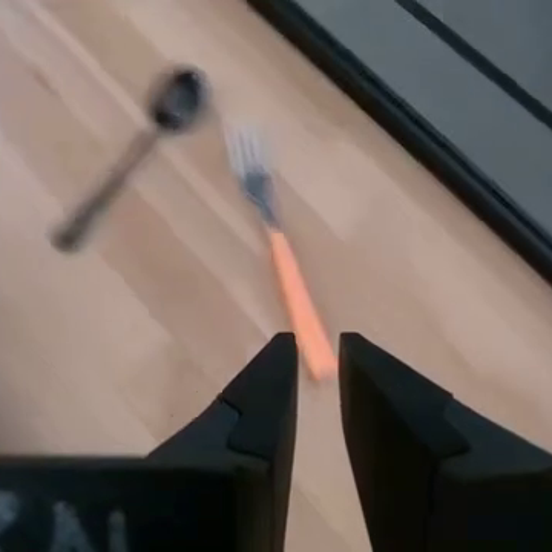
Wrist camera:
in my own camera frame should I move up or down so I'm pointing straight at the dark spoon at 177,105
A: up B: down
Answer:
A
The dark spoon at 177,105 on the left side of the tool?
A: No B: Yes
Answer:
B
Along the approach vector, what's the offset from the TCP to the fork at 246,152?
A: 28.3 cm B: 9.0 cm C: 50.0 cm D: 16.0 cm
Answer:
A
Check: the fork at 246,152 lies to the left of the end effector?
A: No B: Yes
Answer:
B
How far forward along the gripper's axis does the dark spoon at 177,105 sit relative to the gripper's fingertips?
A: 30.5 cm B: 6.5 cm C: 18.2 cm D: 10.9 cm
Answer:
A
